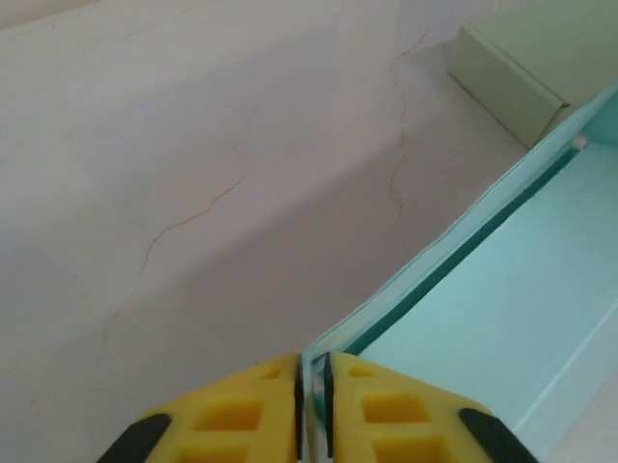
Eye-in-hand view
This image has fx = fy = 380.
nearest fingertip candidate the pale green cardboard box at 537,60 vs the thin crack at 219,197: the thin crack
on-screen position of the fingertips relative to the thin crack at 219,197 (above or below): below
